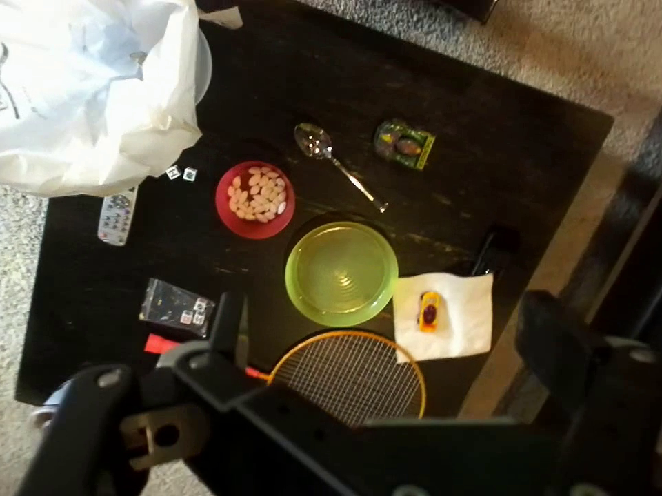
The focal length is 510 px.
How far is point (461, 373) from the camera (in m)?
0.92
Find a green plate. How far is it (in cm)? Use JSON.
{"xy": [343, 271], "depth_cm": 84.8}
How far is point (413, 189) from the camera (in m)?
0.80
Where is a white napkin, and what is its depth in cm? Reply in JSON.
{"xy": [459, 338], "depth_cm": 88.5}
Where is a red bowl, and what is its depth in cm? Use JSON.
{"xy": [250, 229], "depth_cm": 82.2}
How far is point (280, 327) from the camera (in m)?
0.89
